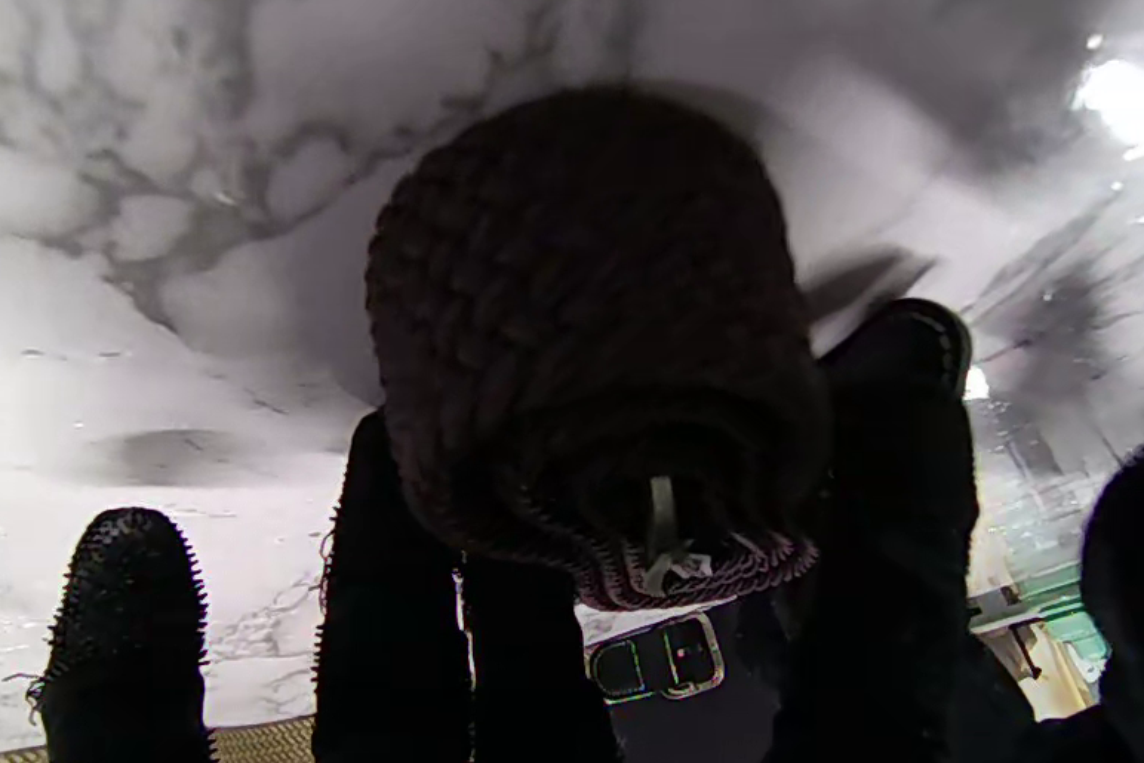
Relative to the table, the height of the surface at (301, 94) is 0.000 m.
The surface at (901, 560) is 0.051 m above the table.
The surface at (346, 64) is 0.000 m above the table.
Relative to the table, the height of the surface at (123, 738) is 0.048 m.
